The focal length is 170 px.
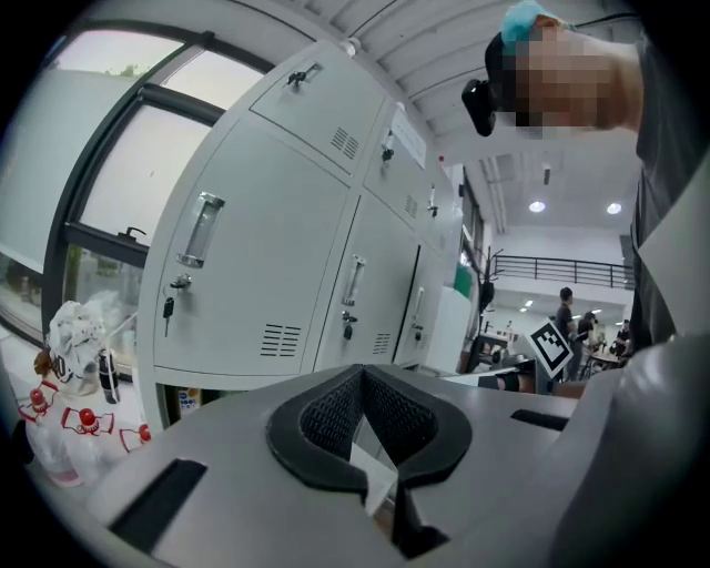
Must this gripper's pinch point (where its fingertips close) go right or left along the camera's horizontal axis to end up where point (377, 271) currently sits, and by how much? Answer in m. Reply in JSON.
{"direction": "right", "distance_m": 0.033}

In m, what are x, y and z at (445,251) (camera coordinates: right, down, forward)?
(0.396, -0.153, 0.740)

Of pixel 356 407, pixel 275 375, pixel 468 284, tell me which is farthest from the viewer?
pixel 468 284

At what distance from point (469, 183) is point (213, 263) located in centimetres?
544.6

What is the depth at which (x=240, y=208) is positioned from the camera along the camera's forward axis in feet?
0.702

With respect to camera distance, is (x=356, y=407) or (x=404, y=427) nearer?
(x=404, y=427)

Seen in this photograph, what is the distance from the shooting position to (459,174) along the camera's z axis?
7.180ft

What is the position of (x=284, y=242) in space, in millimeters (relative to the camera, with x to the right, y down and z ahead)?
(-133, -71, 271)

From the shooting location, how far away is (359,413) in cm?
9.4

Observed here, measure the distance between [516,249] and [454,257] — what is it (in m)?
5.804

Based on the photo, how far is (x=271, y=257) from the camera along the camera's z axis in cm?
25.8

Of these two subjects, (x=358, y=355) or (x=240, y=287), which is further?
(x=358, y=355)

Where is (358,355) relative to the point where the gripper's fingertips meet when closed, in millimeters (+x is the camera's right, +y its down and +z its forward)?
(-15, 129, 295)

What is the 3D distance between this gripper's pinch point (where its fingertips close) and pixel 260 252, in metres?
0.242

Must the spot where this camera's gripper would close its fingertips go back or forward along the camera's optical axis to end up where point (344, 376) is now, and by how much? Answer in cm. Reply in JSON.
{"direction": "back", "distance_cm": 1.8}

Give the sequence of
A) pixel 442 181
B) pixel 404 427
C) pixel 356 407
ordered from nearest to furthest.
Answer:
pixel 404 427 < pixel 356 407 < pixel 442 181

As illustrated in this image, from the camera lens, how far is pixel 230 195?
0.657 feet

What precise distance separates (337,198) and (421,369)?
0.742m

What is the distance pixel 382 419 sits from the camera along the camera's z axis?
0.266 feet

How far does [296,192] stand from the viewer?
27.2 centimetres

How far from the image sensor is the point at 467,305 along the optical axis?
0.945m

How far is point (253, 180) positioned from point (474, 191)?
18.272 feet

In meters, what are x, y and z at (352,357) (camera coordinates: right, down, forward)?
(-0.023, 0.181, 0.388)

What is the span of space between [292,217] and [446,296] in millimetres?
720

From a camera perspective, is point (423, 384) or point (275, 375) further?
point (275, 375)

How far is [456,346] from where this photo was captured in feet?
3.004

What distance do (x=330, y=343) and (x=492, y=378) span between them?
286 millimetres
